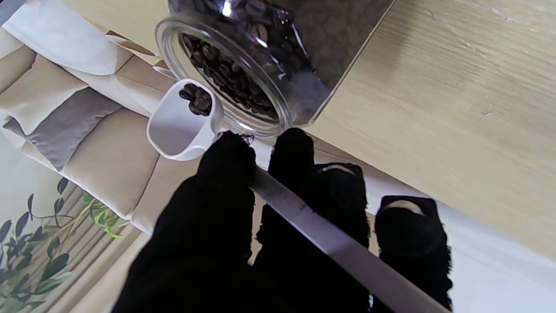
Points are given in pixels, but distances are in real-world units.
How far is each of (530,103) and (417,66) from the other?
8.7 cm

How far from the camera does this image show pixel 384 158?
389mm

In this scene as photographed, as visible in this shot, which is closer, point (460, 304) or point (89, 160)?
point (460, 304)

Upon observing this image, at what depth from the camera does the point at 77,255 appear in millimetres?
493

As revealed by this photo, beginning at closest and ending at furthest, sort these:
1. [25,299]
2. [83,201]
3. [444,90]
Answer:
[444,90] < [25,299] < [83,201]

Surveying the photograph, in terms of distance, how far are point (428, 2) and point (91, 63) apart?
2.570 ft

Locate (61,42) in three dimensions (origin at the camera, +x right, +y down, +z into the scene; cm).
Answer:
(-60.3, -31.7, 71.2)

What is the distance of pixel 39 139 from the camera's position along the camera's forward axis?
596 mm

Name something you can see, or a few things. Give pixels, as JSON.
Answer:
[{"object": "small white plastic scoop", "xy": [185, 119]}]

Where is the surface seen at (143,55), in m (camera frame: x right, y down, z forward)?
(-0.338, -0.255, 0.650)

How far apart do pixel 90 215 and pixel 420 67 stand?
633 mm

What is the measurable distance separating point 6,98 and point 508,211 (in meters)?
1.078

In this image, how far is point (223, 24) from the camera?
119 mm

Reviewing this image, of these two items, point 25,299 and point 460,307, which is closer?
point 460,307

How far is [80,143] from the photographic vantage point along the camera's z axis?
1.938 feet

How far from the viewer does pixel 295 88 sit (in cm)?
13.3

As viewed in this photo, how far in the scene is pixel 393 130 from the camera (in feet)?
1.065

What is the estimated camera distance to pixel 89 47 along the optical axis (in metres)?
0.697
